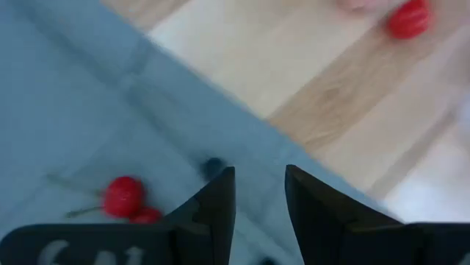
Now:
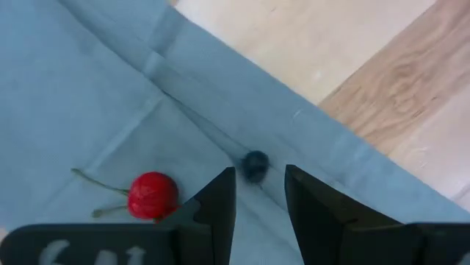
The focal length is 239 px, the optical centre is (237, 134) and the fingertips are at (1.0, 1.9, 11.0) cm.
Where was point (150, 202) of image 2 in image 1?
[123, 203]
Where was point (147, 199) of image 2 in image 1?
[121, 200]
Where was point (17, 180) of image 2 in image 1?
out of view
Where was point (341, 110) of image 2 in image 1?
[284, 123]
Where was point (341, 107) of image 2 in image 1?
[284, 121]
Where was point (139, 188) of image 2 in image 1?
[113, 189]
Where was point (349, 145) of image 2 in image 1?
[291, 151]
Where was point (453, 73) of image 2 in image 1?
[364, 98]
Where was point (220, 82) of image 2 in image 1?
[185, 100]
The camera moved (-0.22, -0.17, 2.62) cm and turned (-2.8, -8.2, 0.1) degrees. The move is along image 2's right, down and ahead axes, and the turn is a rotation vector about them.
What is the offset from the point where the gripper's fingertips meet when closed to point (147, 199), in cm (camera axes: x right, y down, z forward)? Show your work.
Match in image 1: (121, 200)
Lens distortion: small, but the shift is too small to rely on once the turn is undone
Depth by eye ≈ 10.9 cm
Right of the camera = (x - centre x) × depth / focal length = (147 - 237) × 10.9 / 239 = -4.1 cm
Down from the camera = (y - centre y) × depth / focal length = (199 - 134) × 10.9 / 239 = 3.0 cm
From the fingertips = (right, down, depth) - fingertips = (-4.1, 3.0, 10.9) - (1.0, 1.9, 11.0) = (-5.1, 1.1, -0.1) cm
Between the fingers? no
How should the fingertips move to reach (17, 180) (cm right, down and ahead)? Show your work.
Match in image 1: out of view, so can't triangulate
Depth by eye ≈ 11.9 cm
Right of the camera = (x - centre x) × depth / focal length = (17 - 237) × 11.9 / 239 = -11.0 cm
Down from the camera = (y - centre y) × depth / focal length = (180 - 134) × 11.9 / 239 = 2.3 cm
From the fingertips = (right, down, depth) - fingertips = (-11.0, 2.3, 11.9) - (1.0, 1.9, 11.0) = (-12.0, 0.4, 0.9) cm
Between the fingers? no
